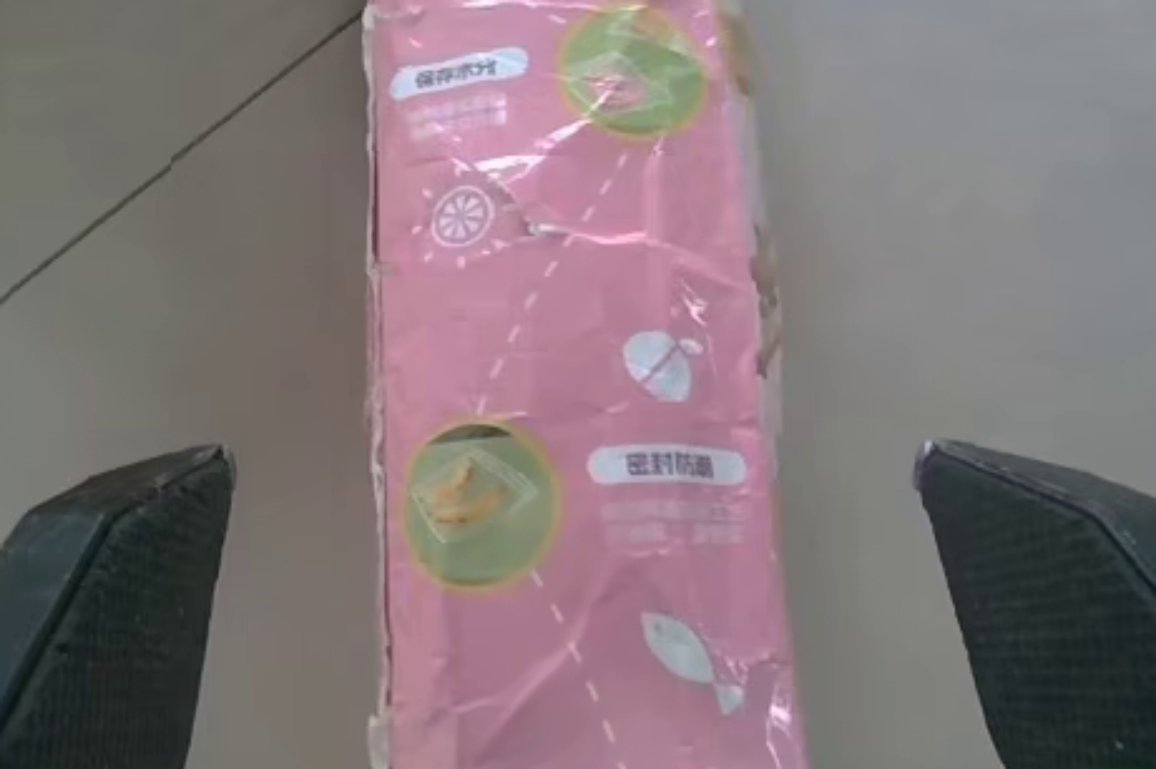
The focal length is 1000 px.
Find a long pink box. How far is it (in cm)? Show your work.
Location: (579, 458)
Opposite edges: (373, 451), (776, 416)
Apparent size = √((776 − 373)² + (451 − 416)²) = 405 px
Physical size ≈ 5.5 cm
Depth = focal length × physical size / apparent size = 1000 × 5.5 / 405 = 13.6 cm
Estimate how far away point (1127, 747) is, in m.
0.068
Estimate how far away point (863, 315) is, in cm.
18.9
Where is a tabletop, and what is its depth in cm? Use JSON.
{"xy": [1046, 154], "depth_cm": 19.9}
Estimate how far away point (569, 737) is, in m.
0.120
